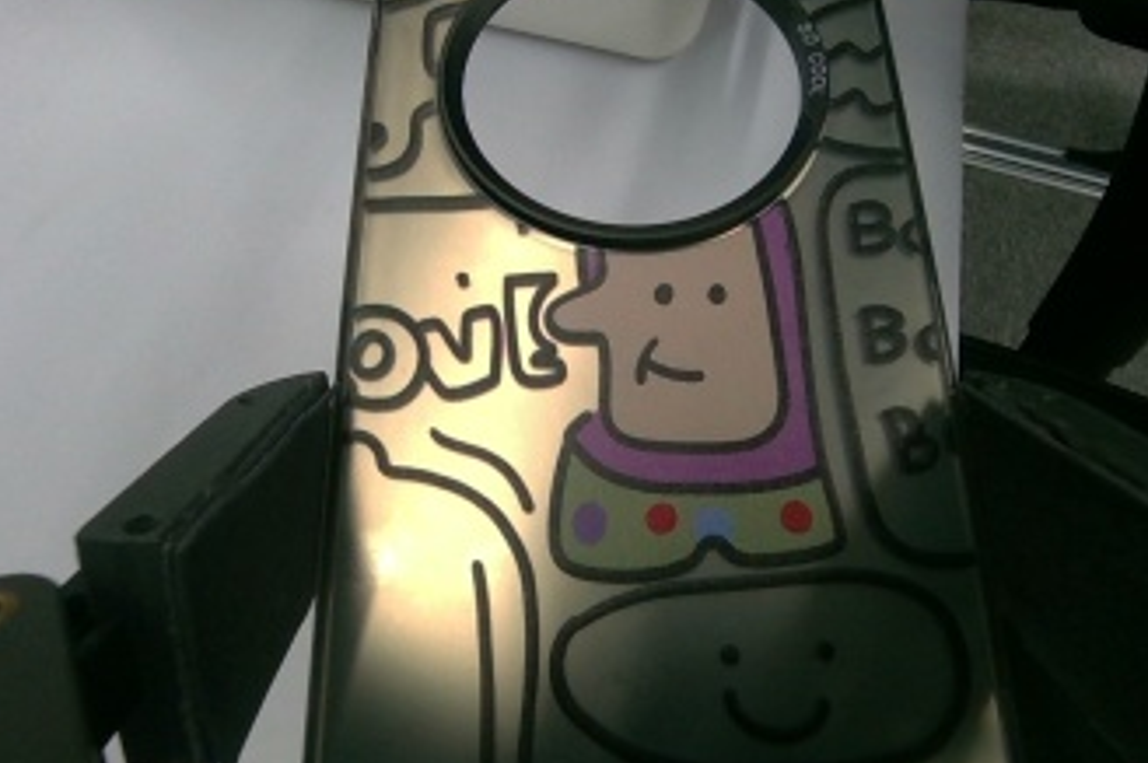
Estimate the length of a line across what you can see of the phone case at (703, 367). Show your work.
Physical size ≈ 7.0 cm
Edges: (341, 367), (946, 367)
Size in the image = 946 - 341 = 605 px
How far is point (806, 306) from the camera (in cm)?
9.0
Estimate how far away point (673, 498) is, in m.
0.083
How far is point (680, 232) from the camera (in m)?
0.093
